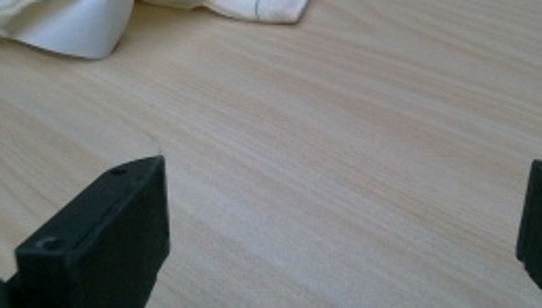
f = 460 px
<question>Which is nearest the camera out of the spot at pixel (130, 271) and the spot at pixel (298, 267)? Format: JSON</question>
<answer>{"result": "spot at pixel (130, 271)"}</answer>
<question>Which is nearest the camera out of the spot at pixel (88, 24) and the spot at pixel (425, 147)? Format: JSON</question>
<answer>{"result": "spot at pixel (425, 147)"}</answer>
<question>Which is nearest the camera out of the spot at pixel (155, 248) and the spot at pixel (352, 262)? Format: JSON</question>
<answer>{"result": "spot at pixel (155, 248)"}</answer>
